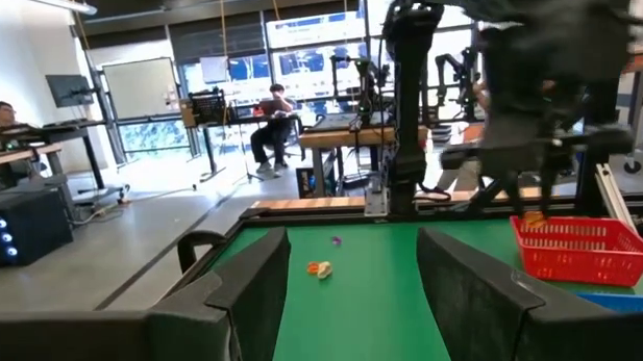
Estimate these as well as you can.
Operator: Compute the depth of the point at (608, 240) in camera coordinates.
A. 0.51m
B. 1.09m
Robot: A
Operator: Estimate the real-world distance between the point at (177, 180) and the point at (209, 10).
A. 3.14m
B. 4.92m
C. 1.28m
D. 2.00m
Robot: D
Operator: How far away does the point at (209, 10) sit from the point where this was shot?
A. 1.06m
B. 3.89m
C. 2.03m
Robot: B
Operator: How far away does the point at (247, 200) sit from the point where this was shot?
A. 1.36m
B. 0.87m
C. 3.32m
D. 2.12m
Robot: C
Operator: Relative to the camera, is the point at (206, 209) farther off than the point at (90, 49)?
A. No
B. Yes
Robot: A
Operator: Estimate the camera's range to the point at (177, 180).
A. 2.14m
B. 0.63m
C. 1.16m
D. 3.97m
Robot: D
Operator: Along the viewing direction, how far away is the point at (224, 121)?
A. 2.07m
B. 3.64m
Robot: B
